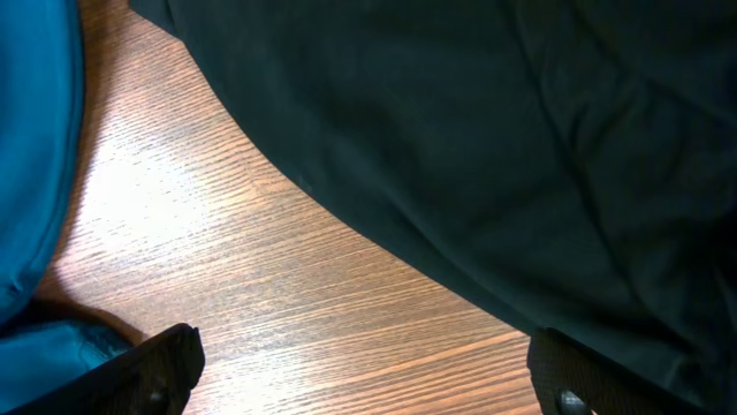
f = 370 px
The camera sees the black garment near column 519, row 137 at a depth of 19.7cm.
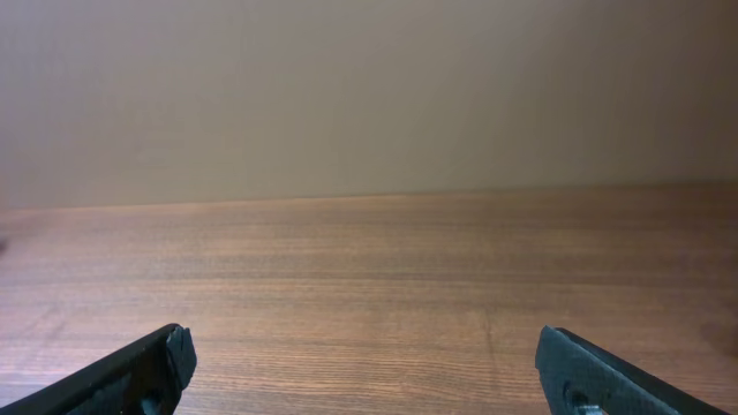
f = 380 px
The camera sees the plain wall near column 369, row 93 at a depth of 54.7cm.
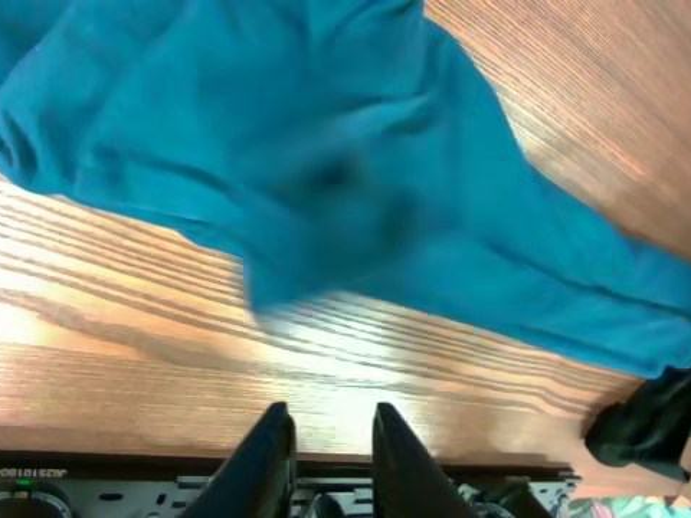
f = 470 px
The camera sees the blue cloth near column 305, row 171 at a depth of 29.6cm.
